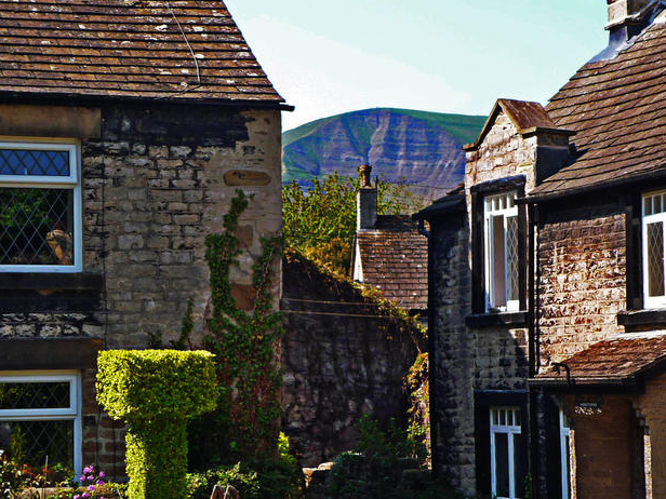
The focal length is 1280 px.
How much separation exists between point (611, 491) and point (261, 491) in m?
4.12

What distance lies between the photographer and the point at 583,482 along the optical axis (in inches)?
584

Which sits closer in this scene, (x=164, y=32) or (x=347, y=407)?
(x=164, y=32)

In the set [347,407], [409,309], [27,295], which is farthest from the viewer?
[409,309]

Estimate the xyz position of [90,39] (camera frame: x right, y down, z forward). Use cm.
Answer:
(-309, -267, 1615)

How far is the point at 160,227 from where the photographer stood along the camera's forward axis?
15.5 m

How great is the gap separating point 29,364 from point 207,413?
2.14 meters

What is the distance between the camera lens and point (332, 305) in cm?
2494

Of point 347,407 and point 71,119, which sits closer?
point 71,119

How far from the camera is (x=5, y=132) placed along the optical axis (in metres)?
15.0

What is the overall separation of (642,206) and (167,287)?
5.75 metres

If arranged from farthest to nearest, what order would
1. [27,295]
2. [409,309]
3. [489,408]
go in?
[409,309] > [489,408] > [27,295]

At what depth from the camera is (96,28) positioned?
1637cm

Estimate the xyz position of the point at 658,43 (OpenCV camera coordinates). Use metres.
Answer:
(4.51, -2.85, 17.93)

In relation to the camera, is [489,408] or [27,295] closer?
[27,295]

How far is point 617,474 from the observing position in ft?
49.3

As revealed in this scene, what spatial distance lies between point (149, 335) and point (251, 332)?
1254mm

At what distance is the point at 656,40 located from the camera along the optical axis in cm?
1807

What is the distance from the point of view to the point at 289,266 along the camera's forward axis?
25280mm

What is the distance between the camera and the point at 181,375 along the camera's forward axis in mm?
12739

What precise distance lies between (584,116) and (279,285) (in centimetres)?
514

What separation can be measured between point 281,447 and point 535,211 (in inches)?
197

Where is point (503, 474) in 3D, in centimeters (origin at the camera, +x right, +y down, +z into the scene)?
(235, 311, 1791)
